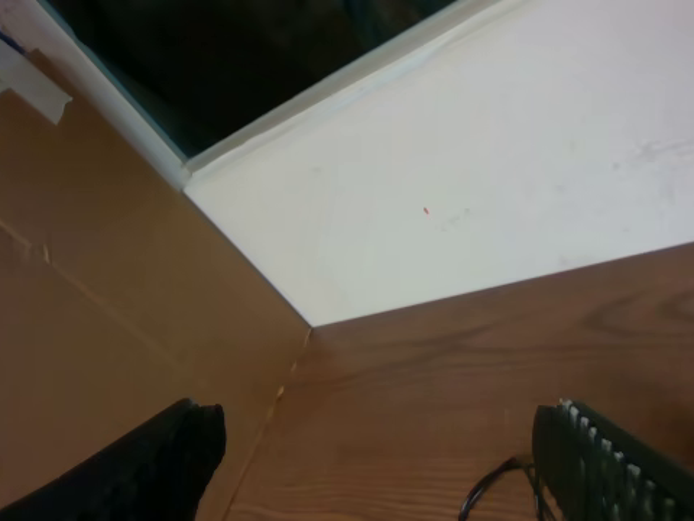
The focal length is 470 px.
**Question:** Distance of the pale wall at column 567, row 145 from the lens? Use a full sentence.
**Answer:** Relative to the camera, the pale wall at column 567, row 145 sits at a depth of 20.8 in.

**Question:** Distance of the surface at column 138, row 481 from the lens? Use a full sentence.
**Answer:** Relative to the camera, the surface at column 138, row 481 sits at a depth of 2.8 in.

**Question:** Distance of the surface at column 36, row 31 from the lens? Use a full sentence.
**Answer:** Relative to the camera, the surface at column 36, row 31 sits at a depth of 26.1 in.

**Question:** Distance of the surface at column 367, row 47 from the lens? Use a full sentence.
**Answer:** Relative to the camera, the surface at column 367, row 47 sits at a depth of 22.8 in.

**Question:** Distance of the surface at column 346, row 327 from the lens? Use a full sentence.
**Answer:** Relative to the camera, the surface at column 346, row 327 sits at a depth of 34.2 in.

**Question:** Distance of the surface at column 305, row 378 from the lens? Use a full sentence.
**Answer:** Relative to the camera, the surface at column 305, row 378 sits at a depth of 32.5 in.

